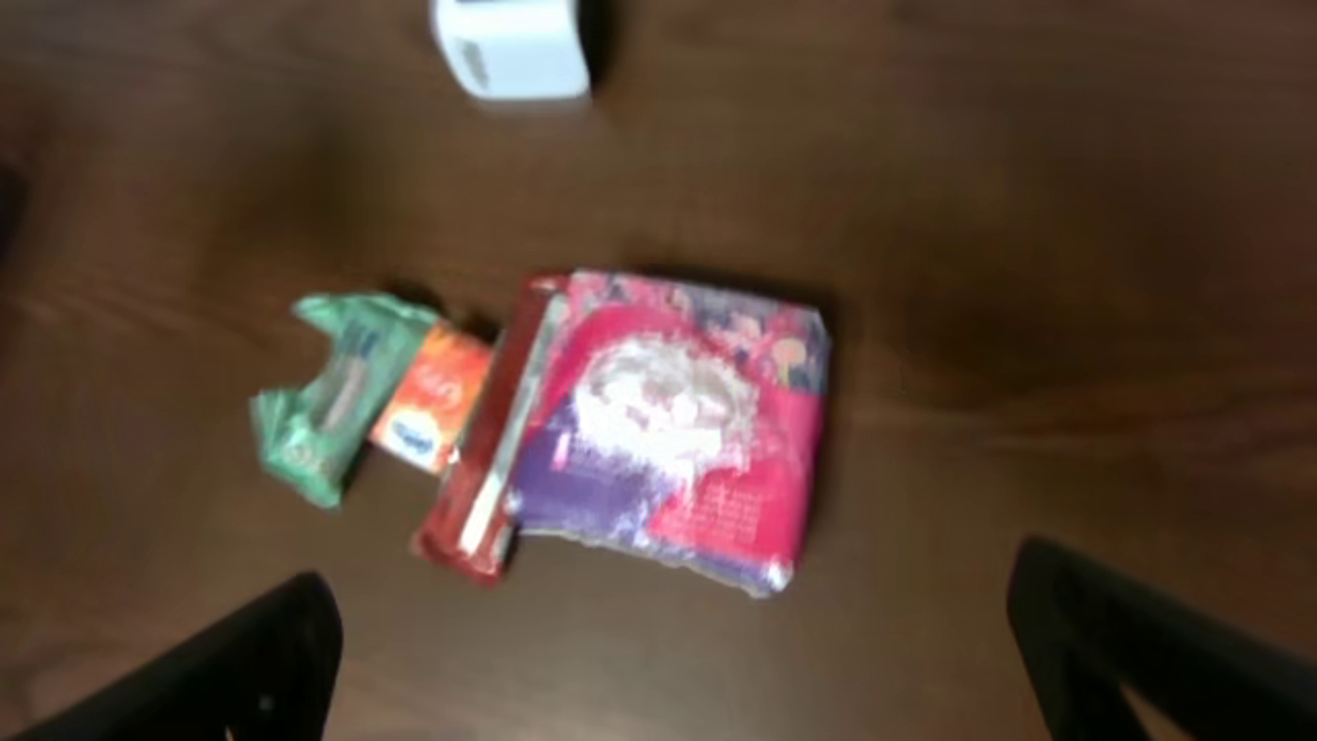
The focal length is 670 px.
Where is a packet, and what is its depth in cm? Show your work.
Pixel: (313, 420)
Endpoints: (279, 477), (375, 294)
Size in pixels = √((375 - 279)² + (477 - 294)²) = 207 px
Real size ≈ 11.4 cm
Depth = focal length · real size / size in pixels = 670 · 11.4 / 207 = 36.9 cm
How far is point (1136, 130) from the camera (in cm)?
37.5
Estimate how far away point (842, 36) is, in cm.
43.5
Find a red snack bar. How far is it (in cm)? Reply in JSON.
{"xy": [464, 536], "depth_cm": 33.3}
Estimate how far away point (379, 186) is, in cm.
46.2
